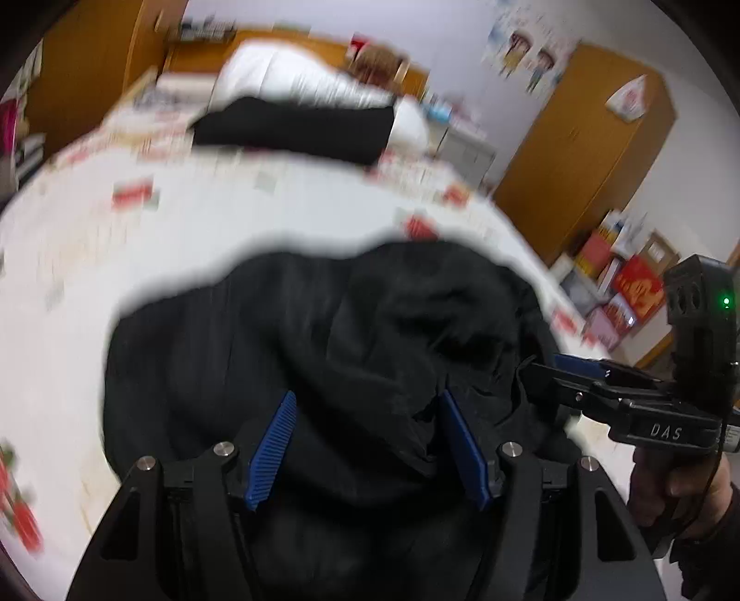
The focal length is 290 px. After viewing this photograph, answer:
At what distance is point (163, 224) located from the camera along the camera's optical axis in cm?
32.6

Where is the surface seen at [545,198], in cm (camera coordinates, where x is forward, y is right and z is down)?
(159.7, 128.1, -85.0)

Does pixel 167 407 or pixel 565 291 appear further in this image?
pixel 565 291

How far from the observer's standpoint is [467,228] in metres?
0.678

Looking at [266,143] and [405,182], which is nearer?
[266,143]

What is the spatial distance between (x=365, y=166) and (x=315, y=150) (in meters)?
0.152

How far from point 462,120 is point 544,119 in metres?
0.827

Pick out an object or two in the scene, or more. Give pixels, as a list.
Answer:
- white duvet [296,74]
- large black garment [323,333]

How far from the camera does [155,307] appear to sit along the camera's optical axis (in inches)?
6.65

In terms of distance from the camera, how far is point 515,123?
154.7 centimetres

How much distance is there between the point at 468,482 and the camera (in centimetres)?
7.2

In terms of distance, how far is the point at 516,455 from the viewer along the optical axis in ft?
0.222

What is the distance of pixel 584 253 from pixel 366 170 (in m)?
1.755

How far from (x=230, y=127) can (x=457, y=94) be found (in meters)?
1.491

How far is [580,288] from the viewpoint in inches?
62.95

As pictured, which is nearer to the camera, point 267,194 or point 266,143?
point 267,194

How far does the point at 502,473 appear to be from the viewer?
0.065 m

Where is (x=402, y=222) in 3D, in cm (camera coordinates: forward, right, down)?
(56.2, 7.5, -19.6)
